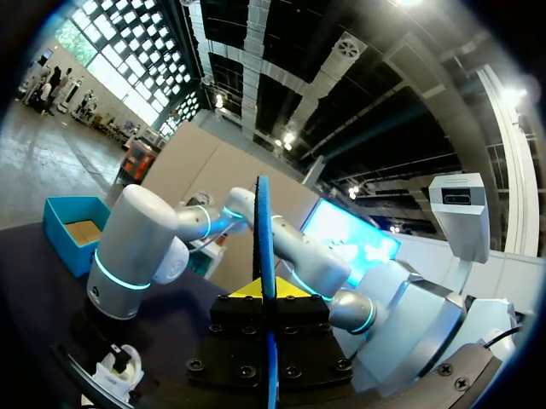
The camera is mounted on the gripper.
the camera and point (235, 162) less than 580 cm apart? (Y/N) Y.
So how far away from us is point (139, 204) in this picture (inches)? About 6.5 in.
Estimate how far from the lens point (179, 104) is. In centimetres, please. Somewhere near 613.8 cm.
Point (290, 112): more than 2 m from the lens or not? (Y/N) Y.
